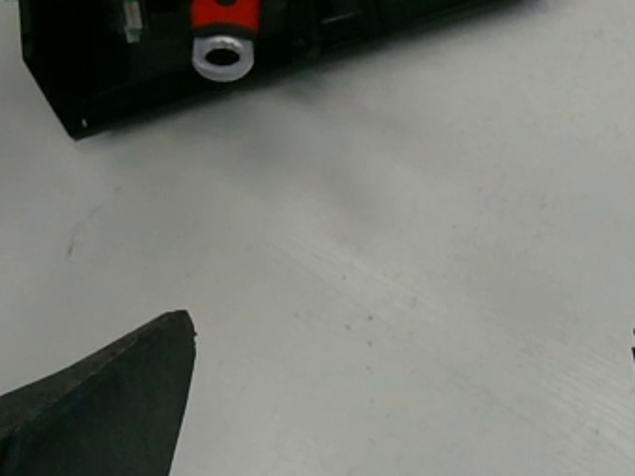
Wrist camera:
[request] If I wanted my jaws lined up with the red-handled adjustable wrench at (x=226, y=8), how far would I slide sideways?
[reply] 10.0 cm left
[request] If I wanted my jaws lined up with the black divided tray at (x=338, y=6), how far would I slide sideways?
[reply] 5.1 cm left
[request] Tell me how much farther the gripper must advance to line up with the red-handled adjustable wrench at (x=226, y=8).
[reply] Approx. 26.6 cm
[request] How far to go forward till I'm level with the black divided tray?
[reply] Approx. 37.1 cm
